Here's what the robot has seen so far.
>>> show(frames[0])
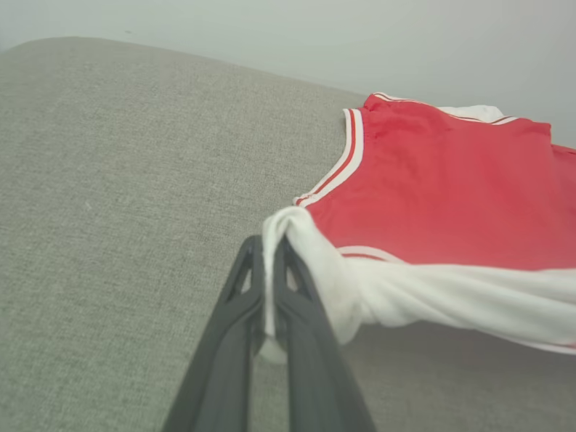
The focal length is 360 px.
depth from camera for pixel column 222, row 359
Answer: 6.6 cm.
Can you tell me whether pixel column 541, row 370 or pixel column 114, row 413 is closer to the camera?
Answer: Pixel column 114, row 413.
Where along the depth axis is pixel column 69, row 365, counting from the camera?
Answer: 14.9 cm.
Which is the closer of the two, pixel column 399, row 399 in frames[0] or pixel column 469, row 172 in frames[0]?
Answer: Pixel column 399, row 399 in frames[0].
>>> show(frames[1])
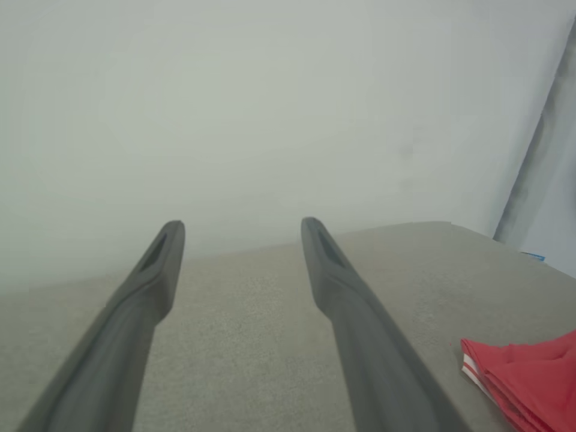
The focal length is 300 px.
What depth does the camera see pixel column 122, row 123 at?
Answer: 46.3 cm.
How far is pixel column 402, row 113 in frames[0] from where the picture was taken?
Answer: 33.7 cm.
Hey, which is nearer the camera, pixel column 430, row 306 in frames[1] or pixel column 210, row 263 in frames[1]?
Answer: Pixel column 430, row 306 in frames[1].
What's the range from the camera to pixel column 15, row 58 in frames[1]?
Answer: 36.7 cm.
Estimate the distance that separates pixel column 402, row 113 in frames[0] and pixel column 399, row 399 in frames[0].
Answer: 25.8 cm.
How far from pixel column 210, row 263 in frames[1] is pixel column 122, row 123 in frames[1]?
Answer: 28.0 cm.
